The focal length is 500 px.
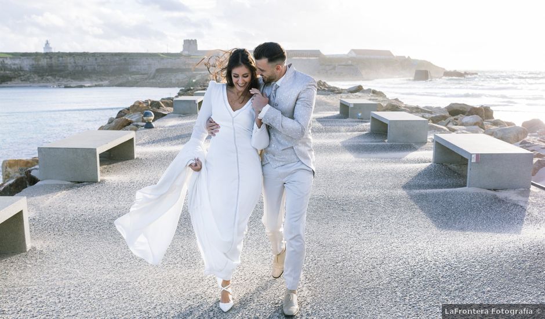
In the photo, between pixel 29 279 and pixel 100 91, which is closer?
pixel 29 279

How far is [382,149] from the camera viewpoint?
9578 mm

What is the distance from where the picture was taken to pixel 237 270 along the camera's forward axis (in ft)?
13.0

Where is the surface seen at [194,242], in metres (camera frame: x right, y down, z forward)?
(-0.73, 0.77, 4.64)

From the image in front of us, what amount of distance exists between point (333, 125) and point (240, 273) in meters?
9.57

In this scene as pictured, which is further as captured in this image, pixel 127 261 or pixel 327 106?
pixel 327 106

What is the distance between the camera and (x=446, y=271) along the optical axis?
3.86m

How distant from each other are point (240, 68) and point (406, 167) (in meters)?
5.30

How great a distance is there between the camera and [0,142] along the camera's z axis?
51.0ft

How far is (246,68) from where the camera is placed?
124 inches

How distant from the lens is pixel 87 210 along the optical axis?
18.5ft

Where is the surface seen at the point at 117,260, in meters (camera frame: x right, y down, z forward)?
(-1.30, 0.85, 4.18)

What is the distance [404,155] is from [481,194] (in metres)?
2.91

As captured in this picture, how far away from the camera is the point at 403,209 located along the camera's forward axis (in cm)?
561

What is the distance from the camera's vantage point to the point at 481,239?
14.9ft

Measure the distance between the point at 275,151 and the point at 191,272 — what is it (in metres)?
1.32

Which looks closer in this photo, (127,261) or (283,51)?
(283,51)

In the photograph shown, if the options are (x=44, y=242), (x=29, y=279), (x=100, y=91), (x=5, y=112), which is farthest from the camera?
(x=100, y=91)

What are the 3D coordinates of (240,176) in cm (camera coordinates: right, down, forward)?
(-20, 11, 323)

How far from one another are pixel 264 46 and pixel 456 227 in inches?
116

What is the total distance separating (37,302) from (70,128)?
1622 centimetres

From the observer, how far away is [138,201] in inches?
136

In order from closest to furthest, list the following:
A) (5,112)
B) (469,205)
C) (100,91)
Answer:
(469,205)
(5,112)
(100,91)
